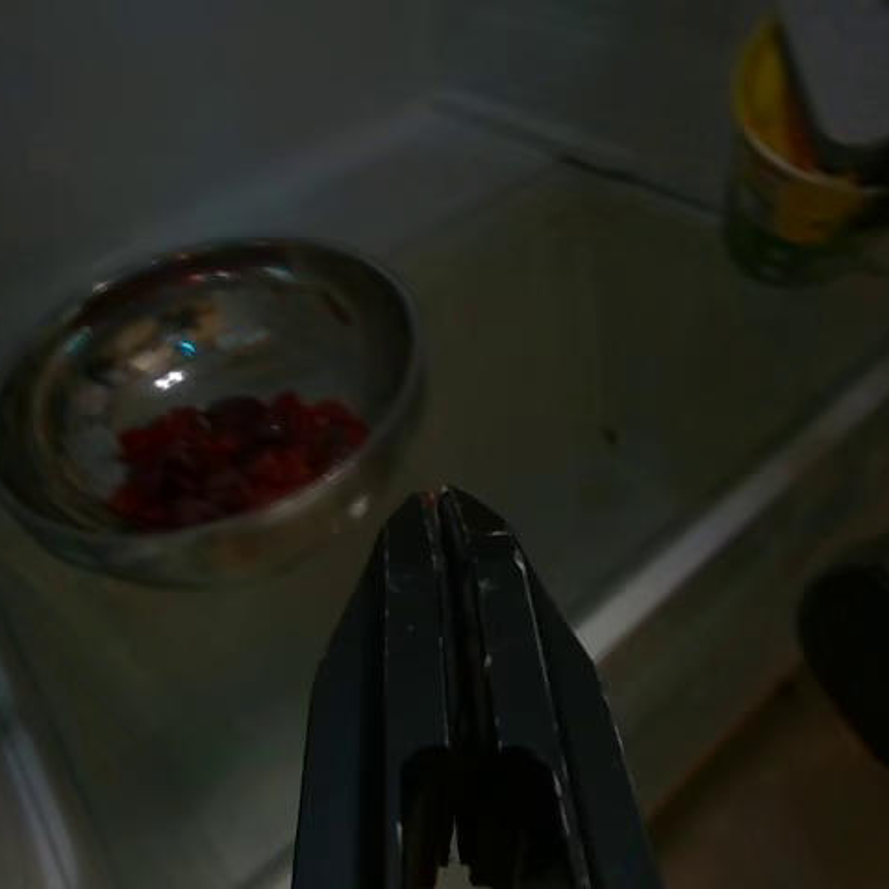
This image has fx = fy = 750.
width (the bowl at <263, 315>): 159 millimeters
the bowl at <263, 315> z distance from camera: 334 millimeters
